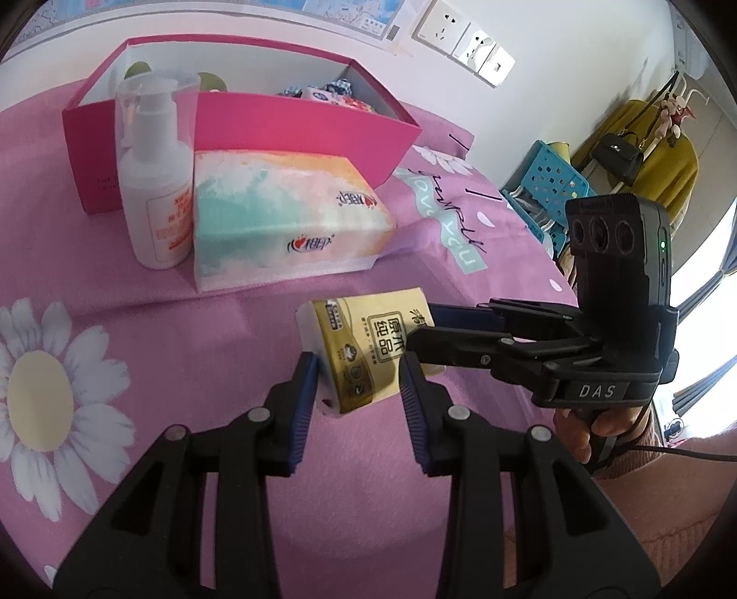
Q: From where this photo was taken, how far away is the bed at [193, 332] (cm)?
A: 14.1cm
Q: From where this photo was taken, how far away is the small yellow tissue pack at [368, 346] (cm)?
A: 12.7cm
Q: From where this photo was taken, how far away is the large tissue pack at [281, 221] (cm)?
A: 14.1cm
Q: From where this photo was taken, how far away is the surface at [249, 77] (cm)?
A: 24.5cm
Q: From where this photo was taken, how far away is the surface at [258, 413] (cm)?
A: 7.8cm
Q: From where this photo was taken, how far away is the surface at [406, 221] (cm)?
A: 28.4cm
